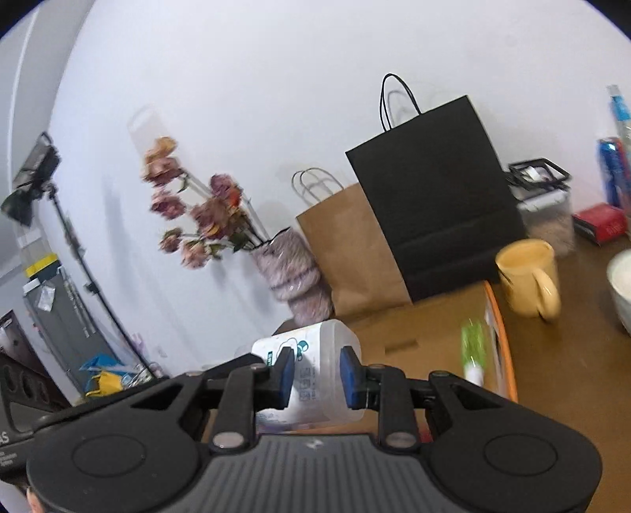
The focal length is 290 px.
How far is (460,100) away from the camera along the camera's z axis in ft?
1.165

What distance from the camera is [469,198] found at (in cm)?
42.6

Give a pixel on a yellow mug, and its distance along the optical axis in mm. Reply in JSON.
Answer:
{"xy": [529, 276], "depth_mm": 318}

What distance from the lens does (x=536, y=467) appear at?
0.037 meters

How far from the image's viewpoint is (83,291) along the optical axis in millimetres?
2016

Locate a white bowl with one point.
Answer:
(619,284)

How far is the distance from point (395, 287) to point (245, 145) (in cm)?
51.1

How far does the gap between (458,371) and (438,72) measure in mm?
527

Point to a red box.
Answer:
[600, 223]

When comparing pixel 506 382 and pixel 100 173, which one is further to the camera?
pixel 100 173

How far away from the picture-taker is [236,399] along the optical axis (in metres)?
0.073

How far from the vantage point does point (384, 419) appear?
0.215ft

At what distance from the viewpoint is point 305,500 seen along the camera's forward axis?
0.129ft

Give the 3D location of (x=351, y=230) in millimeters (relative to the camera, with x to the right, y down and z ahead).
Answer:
(72, -114, 608)

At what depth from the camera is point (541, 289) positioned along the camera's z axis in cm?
29.2

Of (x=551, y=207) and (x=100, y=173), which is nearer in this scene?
(x=551, y=207)

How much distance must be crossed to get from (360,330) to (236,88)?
0.648 meters

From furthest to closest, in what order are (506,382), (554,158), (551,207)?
(554,158)
(551,207)
(506,382)

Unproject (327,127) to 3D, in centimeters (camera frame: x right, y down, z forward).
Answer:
(2.2, -34.1, 57.5)

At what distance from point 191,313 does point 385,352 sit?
3.217 ft
